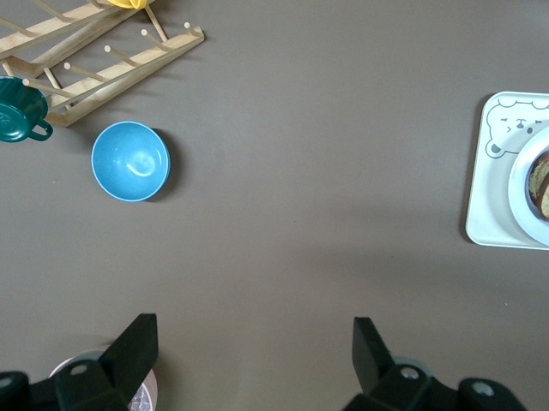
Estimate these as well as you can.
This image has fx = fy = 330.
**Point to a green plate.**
This image doesn't seem to have a green plate in it.

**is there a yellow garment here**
No

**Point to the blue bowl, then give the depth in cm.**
x=130, y=161, 59.8 centimetres

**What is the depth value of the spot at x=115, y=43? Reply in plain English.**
In camera coordinates, the spot at x=115, y=43 has a depth of 59.5 centimetres.

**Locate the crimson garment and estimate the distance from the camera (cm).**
There isn't a crimson garment in this view.

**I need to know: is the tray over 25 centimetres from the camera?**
Yes

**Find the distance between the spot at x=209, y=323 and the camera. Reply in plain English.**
Relative to the camera, the spot at x=209, y=323 sits at a depth of 64.3 centimetres.

